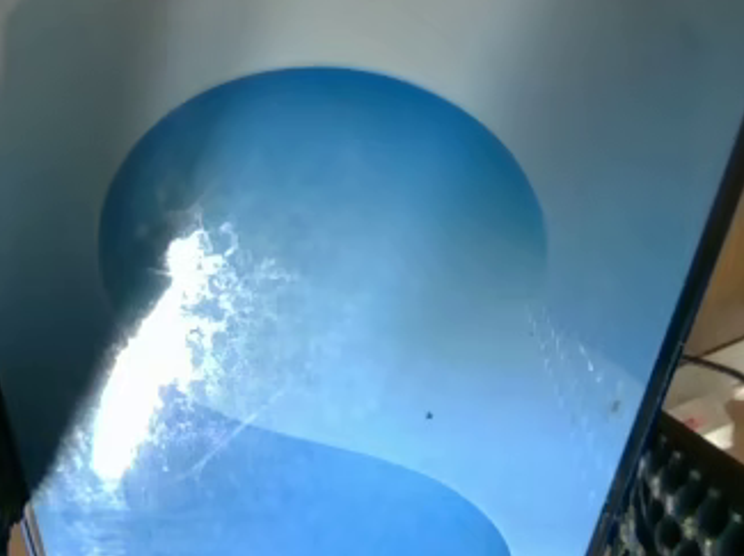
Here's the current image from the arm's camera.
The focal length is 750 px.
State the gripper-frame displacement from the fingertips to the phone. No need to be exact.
0 inches to the right, 2 inches up, 0 inches back
